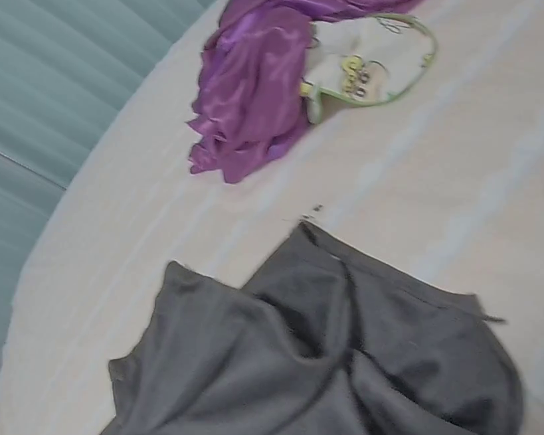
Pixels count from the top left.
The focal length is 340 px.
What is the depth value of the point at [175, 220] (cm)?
~38.3 cm
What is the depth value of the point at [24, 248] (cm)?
~150.4 cm
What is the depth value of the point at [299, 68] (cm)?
~27.2 cm
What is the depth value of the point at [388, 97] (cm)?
~25.8 cm
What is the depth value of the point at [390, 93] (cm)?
~25.9 cm
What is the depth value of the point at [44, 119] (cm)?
~134.7 cm
